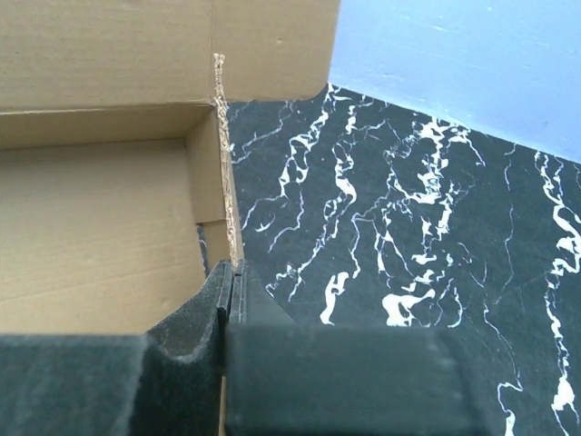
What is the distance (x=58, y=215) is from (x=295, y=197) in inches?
9.08

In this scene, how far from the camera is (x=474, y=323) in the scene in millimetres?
329

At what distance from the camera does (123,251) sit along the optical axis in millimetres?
210

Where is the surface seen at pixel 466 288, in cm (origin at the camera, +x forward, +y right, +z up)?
(35.0, 15.0, -6.0)

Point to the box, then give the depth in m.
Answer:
[34,209], 0.194 m

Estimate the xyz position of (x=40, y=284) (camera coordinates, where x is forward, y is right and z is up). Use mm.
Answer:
(191, -129, -34)

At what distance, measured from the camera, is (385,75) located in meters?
0.51

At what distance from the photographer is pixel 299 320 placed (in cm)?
30.7

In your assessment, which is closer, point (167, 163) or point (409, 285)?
point (167, 163)

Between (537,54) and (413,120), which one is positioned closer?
(537,54)

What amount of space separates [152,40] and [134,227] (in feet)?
0.33

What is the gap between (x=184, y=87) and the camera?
6.90 inches

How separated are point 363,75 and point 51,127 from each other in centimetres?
42.2

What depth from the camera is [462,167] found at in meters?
0.45

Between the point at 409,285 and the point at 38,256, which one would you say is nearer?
the point at 38,256

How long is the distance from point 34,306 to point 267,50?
0.17 m

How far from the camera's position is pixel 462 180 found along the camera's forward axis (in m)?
0.44

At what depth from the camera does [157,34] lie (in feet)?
0.53
